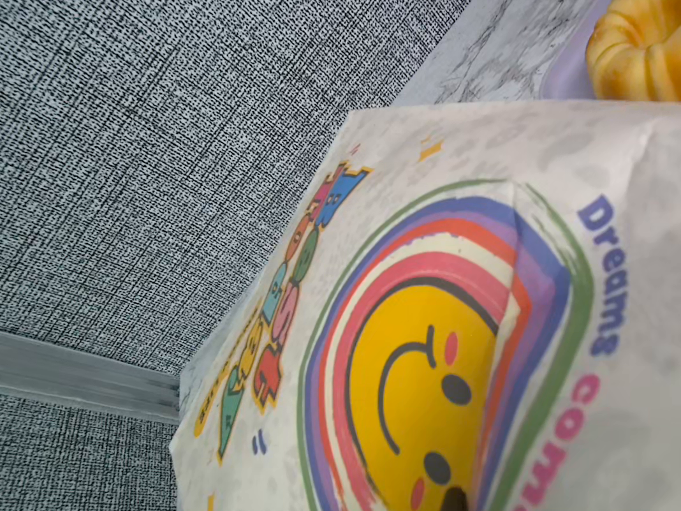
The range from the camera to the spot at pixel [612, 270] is 2.6 inches.
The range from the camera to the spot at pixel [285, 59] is 19.7 inches.
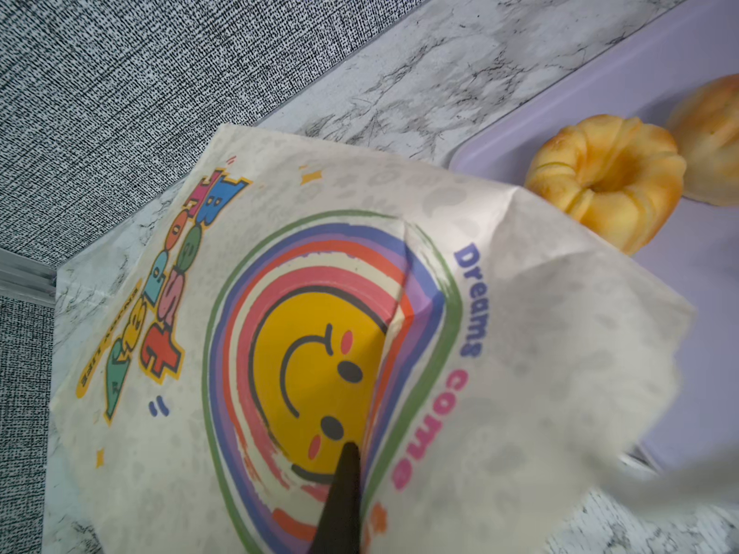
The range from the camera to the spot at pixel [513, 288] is 2.9 inches.
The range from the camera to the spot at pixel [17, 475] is 13.1 inches.
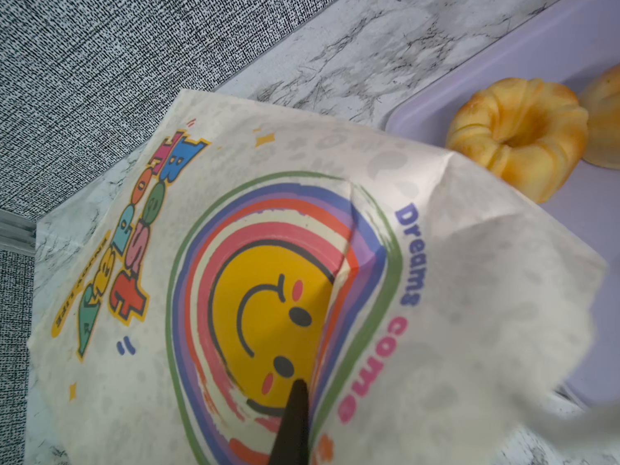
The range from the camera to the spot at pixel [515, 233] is 2.6 inches.
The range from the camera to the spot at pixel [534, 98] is 7.8 inches.
